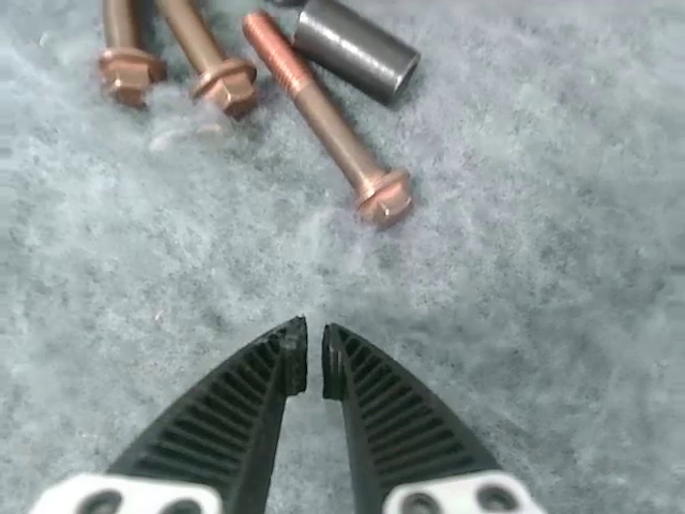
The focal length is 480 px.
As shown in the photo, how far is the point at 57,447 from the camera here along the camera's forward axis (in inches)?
5.31

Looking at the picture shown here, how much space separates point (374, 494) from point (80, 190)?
0.12m

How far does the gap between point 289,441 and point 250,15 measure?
12.8 cm

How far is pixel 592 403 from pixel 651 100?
0.329 feet

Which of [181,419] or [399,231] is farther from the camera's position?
[399,231]

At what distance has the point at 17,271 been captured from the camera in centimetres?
14.0

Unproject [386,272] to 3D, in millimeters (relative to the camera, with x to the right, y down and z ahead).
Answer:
(10, 5, 147)

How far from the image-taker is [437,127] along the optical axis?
15.4cm

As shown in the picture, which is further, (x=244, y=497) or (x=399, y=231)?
(x=399, y=231)

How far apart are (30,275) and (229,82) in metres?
0.08

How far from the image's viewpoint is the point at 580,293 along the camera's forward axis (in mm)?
150

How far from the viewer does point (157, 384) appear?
0.455 ft

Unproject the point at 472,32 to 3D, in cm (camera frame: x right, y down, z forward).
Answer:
(3.9, -7.4, 15.9)

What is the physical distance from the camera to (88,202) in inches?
5.66

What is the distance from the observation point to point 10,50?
14.9 centimetres

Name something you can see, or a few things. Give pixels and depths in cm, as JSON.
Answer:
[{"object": "sleeve", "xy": [355, 48], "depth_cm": 14.0}]

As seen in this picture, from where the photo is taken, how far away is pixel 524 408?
0.14 metres
